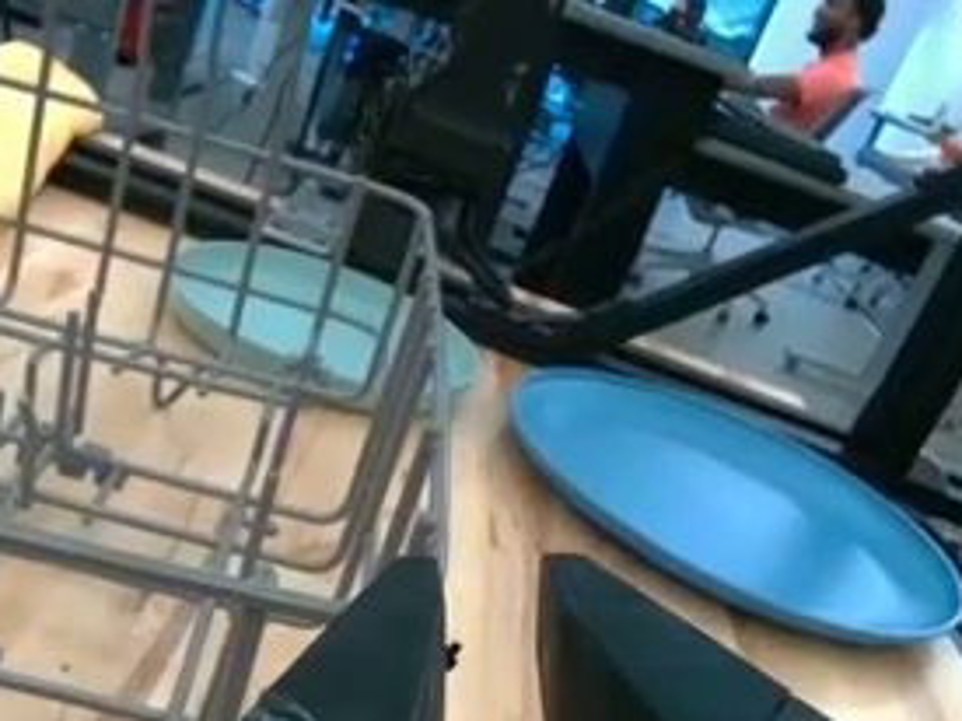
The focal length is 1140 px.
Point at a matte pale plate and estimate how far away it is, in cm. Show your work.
Location: (743, 512)
Edges: (519, 387), (948, 629)
Apparent size = sqrt((948 - 519)^2 + (629 - 387)^2) = 493 px
Physical size ≈ 26.5 cm
Distance from the camera = focal length * physical size / apparent size = 1140 * 26.5 / 493 = 61.3 cm
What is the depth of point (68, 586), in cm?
38.6
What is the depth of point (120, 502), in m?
0.443
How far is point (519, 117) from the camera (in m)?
0.693
